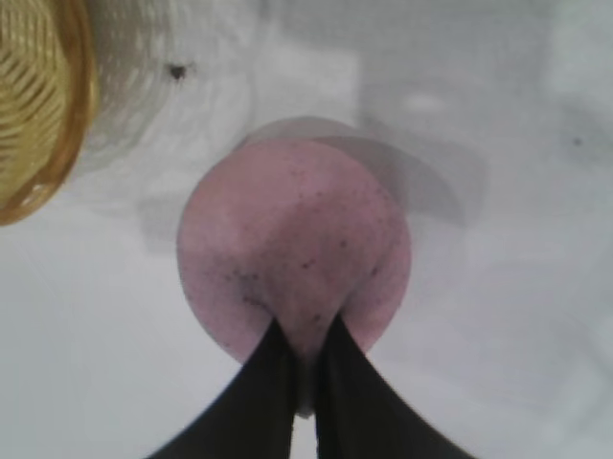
Please estimate how far pixel column 119, row 375 lies from pixel column 89, row 230. I need it in cm.
=> 6.4 cm.
Who's closer to the camera, pixel column 542, row 42 or pixel column 89, row 230?
=> Pixel column 542, row 42.
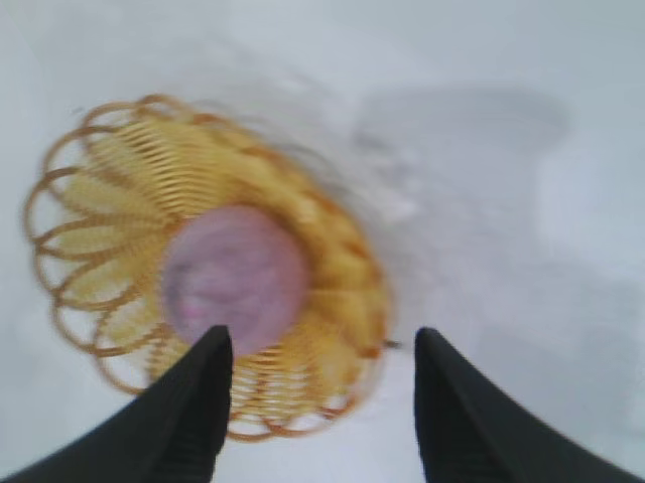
Please estimate how far pixel column 598, row 86 lies from pixel column 402, row 229. I need it in cm.
=> 9.2 cm.
